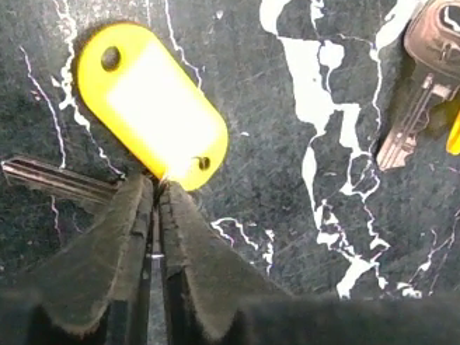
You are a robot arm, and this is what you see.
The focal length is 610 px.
How much jaw opening does the yellow tag seen at 142,97 require?
Answer: My estimate is 0.8 in.
When you look at this picture and think about how far things are from the camera, which would you say is nearer, the silver key seen at 456,58 or the yellow tag seen at 142,97?
Answer: The yellow tag sits closer.
